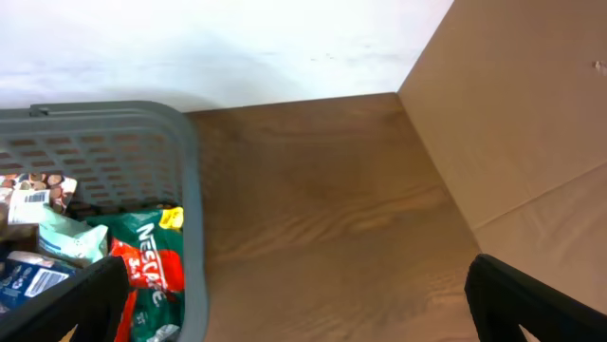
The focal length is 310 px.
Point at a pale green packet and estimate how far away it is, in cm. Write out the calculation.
Location: (72, 241)
Endpoints: (65, 259), (78, 222)
Apparent size = √((78 − 65)² + (259 − 222)²) = 39 px
Actual size ≈ 5.3 cm
Distance = focal length × actual size ÷ apparent size = 310 × 5.3 ÷ 39 = 42.1 cm
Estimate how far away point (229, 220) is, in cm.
59.9
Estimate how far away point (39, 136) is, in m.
0.346
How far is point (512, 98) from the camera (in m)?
0.533
